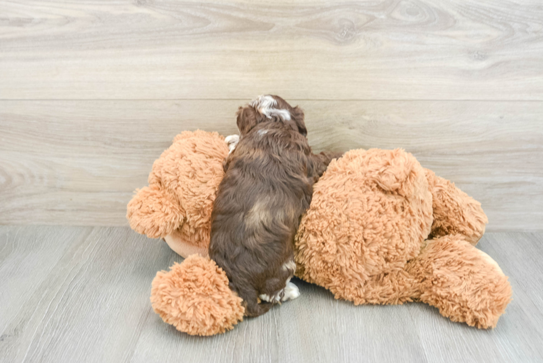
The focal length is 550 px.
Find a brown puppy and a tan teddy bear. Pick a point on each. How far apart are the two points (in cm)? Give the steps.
Brown puppy: pixel (264, 202), depth ≈ 63.5 cm
Tan teddy bear: pixel (334, 236), depth ≈ 65.9 cm
Difference across the image ≈ 9.5 cm
Depth difference = 65.9 - 63.5 = 2.4 cm
Straight-line distance = sqrt(difference across the image^2 + depth difference^2) = sqrt(9.5^2 + 2.4^2) = 9.8 cm
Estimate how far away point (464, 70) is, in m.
0.755
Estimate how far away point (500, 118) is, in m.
0.778
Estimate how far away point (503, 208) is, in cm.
83.5
